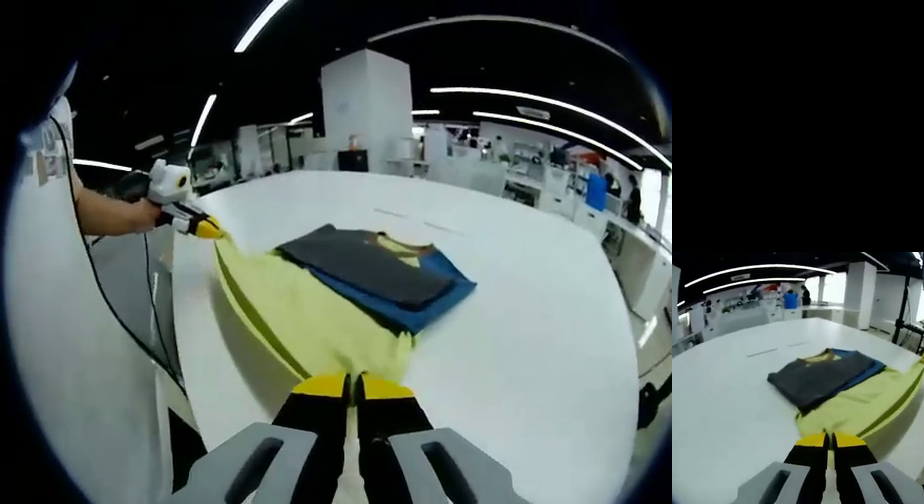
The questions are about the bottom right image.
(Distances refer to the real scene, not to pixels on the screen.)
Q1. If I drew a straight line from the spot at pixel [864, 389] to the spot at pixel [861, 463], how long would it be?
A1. 25.5 cm

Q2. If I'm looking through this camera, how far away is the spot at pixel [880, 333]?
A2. 352.8 cm

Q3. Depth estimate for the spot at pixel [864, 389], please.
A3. 27.7 cm

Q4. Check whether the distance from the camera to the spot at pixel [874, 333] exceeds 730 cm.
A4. Nope

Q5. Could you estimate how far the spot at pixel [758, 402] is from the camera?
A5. 27.6 cm

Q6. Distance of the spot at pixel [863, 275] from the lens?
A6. 261.5 cm

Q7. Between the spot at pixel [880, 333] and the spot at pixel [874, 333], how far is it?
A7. 28.6 cm

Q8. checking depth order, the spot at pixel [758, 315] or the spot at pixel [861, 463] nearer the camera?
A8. The spot at pixel [861, 463]

